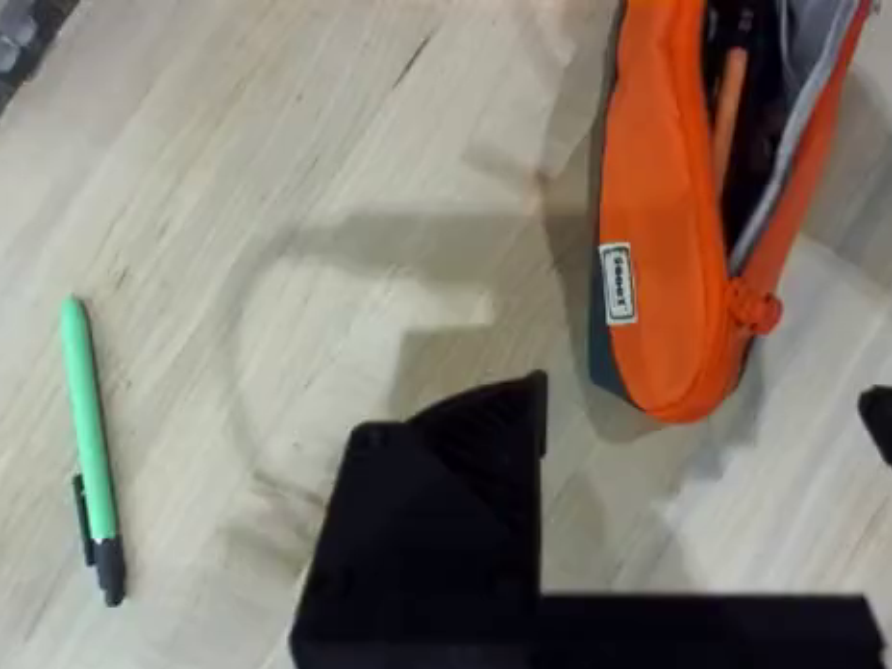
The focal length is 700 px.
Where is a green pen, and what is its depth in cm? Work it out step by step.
Pixel: (87, 446)
Edge pixels: (67, 297), (111, 607)
Apparent size = sqrt((111 - 67)^2 + (607 - 297)^2) = 313 px
True size: about 14.6 cm
Distance from the camera = focal length * true size / apparent size = 700 * 14.6 / 313 = 32.7 cm
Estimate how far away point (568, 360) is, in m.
0.363
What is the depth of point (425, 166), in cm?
35.0
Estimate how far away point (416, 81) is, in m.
0.347
